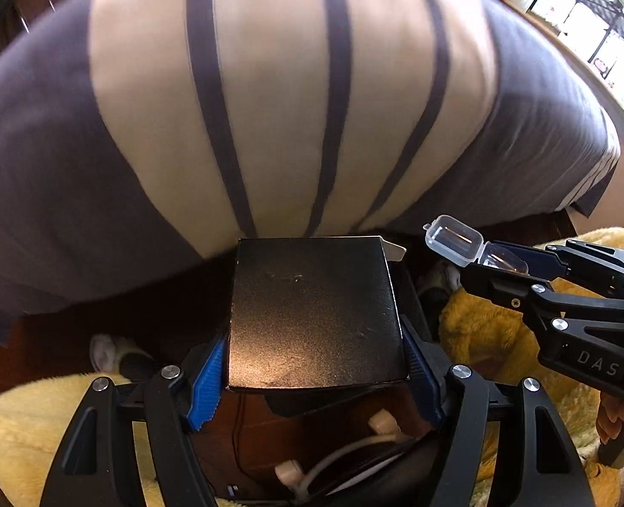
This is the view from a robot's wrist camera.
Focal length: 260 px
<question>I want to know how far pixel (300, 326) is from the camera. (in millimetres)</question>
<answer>98 millimetres.</answer>
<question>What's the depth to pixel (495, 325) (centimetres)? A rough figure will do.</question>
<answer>28 centimetres.</answer>
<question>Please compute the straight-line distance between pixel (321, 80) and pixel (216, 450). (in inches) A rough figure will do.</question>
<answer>22 inches.</answer>
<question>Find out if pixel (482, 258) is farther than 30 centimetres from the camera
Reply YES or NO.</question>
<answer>NO.</answer>
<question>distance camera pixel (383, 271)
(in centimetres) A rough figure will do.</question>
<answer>11 centimetres.</answer>
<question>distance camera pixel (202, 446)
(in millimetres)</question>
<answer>365 millimetres.</answer>
